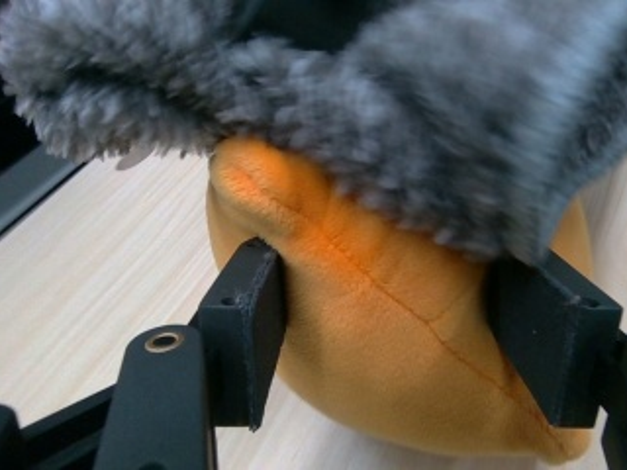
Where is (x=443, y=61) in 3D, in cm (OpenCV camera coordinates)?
(2.2, -2.9, 7.0)

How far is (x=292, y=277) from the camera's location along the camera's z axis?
0.09 m

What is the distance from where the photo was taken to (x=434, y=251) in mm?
80

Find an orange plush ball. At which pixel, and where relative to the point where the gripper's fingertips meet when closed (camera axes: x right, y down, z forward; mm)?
(396, 331), offset (-3, 12, -29)

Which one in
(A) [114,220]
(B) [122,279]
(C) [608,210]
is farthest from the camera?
(A) [114,220]

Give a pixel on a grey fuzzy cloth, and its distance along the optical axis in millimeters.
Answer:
(377, 108), 78 millimeters

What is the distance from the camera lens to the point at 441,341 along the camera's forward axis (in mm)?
83

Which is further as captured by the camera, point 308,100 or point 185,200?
point 185,200

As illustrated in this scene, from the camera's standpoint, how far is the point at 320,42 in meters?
0.08

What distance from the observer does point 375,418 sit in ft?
0.31

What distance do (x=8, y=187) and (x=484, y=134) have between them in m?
2.13

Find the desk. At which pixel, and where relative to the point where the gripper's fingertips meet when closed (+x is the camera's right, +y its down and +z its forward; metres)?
(61, 294), offset (-0.205, 0.037, 0.218)

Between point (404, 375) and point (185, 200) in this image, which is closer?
point (404, 375)

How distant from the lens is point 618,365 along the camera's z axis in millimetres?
63

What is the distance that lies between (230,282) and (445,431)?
0.06 m

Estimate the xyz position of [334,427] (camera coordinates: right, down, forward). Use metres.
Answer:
(0.009, 0.077, 0.170)

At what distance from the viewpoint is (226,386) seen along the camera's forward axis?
0.07m

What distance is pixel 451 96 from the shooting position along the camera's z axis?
0.234ft

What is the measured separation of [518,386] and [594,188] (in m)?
0.15

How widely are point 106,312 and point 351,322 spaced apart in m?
0.25
